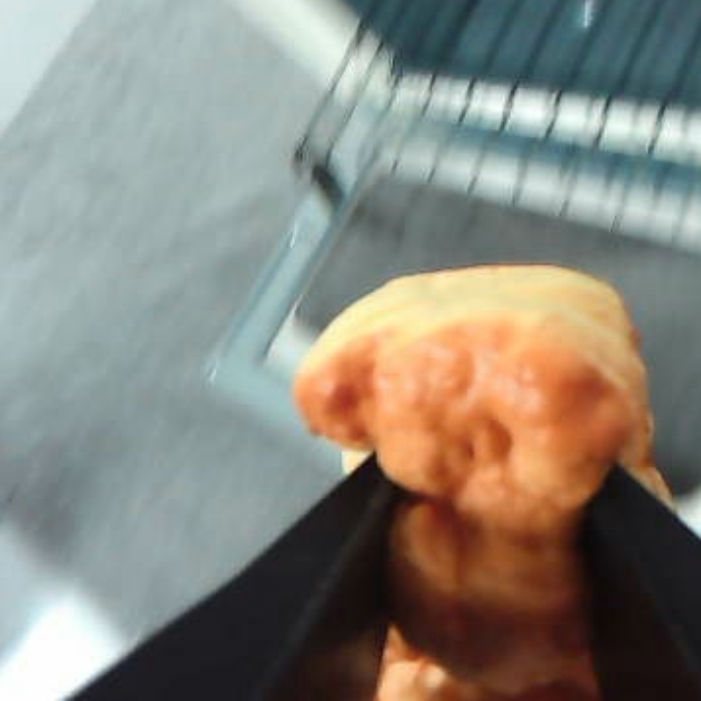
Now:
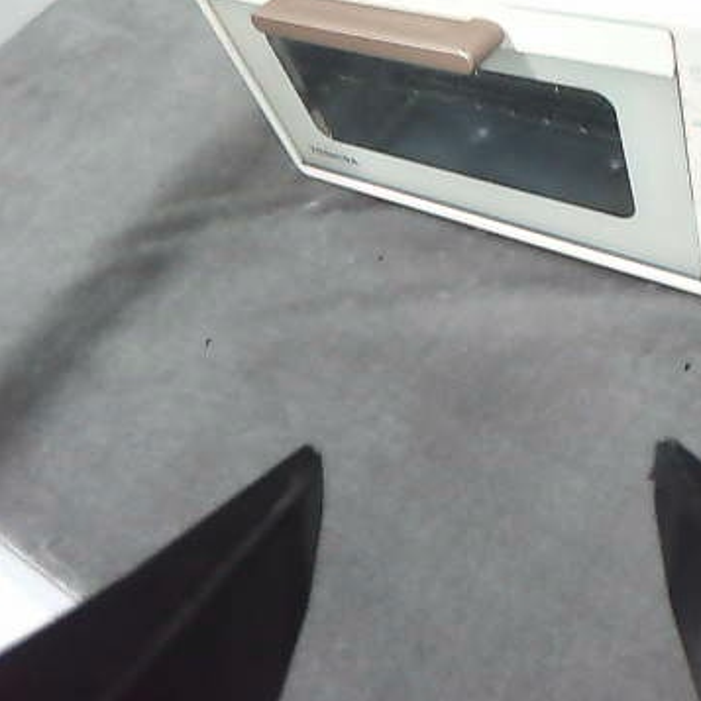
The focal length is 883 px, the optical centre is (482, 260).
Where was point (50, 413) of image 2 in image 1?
[139, 463]
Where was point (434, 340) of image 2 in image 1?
hidden
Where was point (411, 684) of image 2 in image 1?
out of view
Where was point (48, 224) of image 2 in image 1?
[127, 232]
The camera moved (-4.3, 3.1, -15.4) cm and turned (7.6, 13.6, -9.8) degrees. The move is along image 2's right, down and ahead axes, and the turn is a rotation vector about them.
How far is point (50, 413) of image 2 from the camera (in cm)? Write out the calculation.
Match in image 1: (139, 463)
Lens distortion: small
With the camera's turn undone = (139, 463) rotated by (-7.6, -13.6, 9.8) degrees = (-201, 536)
Disparity in x = -201 - 50 = -251 px
Pixels from centre = -201 - 482 = -683 px
Depth = (focal length * move right - pixels from centre * move ahead) / disparity = (883 * (-4.3) - (-683) * (-15.4)) / (-251) = (-3796.9 - 10518.2) / (-251) = -14315.1 / (-251) = 57.0 cm
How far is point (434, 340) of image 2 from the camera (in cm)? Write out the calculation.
Match in image 1: hidden, so can't triangulate
Estimated depth ~ 52.7 cm
